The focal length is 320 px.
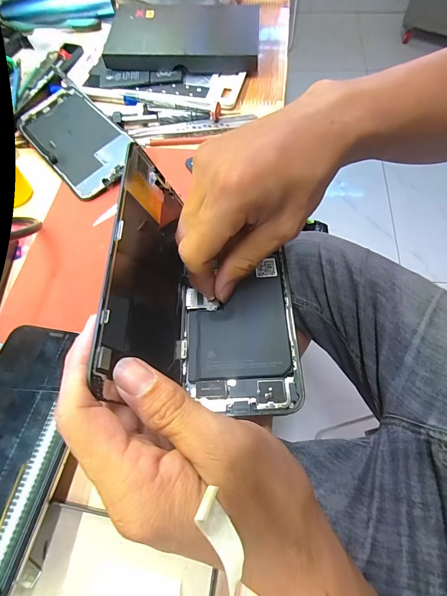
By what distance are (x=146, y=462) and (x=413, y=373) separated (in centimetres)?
35.6

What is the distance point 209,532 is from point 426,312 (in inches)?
15.79

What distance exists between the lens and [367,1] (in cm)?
156.2

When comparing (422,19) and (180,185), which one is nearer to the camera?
(180,185)

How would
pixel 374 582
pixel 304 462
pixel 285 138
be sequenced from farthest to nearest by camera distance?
pixel 304 462, pixel 374 582, pixel 285 138

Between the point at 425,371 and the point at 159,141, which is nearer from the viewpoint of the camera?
the point at 159,141

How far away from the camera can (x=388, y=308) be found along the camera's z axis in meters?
0.42

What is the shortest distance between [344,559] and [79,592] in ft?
0.45

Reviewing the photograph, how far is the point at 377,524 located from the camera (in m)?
0.28

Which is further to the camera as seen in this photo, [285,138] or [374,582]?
[374,582]

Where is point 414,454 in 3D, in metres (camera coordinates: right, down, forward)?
(0.197, 0.161, 0.327)

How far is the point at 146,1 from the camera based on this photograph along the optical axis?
1.318 ft

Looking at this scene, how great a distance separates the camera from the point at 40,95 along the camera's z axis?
34.8cm

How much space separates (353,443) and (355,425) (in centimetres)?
41.8

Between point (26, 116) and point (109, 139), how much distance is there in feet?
0.36

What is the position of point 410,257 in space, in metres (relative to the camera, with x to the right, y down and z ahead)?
(0.639, -0.137, 1.086)

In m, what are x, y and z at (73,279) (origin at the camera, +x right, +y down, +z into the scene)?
(-0.117, -0.015, 0.247)

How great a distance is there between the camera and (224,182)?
0.521 ft

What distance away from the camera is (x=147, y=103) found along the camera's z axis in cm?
33.1

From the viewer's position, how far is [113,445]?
12.2 centimetres

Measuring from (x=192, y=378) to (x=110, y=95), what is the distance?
0.32m

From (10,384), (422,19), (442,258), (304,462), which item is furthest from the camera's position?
(422,19)

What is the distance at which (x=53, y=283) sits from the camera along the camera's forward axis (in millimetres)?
243
